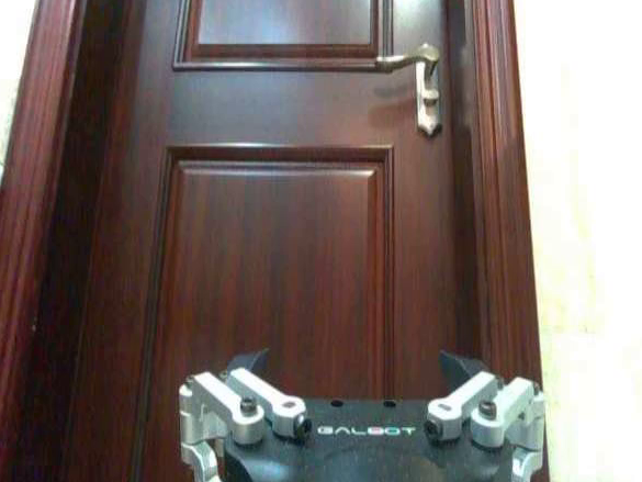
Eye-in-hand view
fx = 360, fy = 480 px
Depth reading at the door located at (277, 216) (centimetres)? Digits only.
67.1
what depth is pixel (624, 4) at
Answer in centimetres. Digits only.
58.6
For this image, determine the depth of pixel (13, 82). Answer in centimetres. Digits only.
66.3
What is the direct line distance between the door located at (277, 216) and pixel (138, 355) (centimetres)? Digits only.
30.3
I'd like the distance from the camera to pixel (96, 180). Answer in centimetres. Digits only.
68.6
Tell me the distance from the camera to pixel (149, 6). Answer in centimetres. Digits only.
77.1
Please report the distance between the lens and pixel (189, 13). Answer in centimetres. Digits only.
76.2
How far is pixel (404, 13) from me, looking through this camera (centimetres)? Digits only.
72.4
